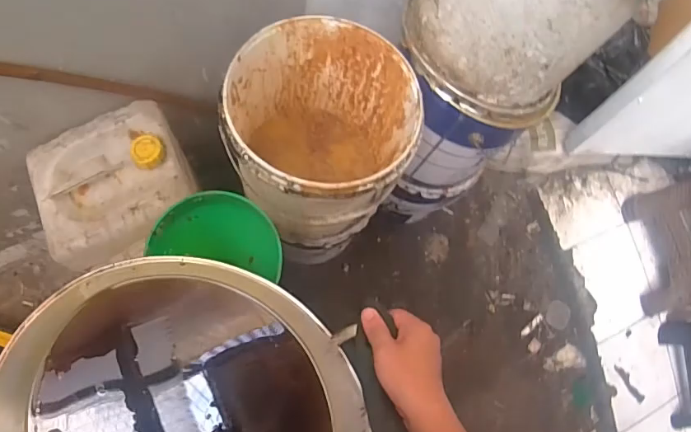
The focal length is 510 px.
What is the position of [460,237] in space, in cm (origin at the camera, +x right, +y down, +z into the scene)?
(34.2, 5.5, 147.9)

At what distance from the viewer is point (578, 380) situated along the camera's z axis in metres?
1.421

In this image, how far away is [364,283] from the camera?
1433 millimetres

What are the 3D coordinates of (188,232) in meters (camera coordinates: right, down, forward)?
(-0.233, 0.022, 0.734)

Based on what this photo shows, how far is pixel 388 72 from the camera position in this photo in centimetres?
84.0

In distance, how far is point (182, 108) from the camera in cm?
99.2

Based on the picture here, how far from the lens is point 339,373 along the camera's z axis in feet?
1.809

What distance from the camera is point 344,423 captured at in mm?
535

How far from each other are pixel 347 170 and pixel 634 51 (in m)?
0.794

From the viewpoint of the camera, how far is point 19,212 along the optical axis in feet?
3.404

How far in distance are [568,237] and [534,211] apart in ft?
0.457

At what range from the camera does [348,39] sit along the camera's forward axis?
2.716 ft

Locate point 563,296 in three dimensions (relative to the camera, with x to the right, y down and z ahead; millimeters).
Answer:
(682, 219, 1456)

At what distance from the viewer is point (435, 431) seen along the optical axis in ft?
1.401
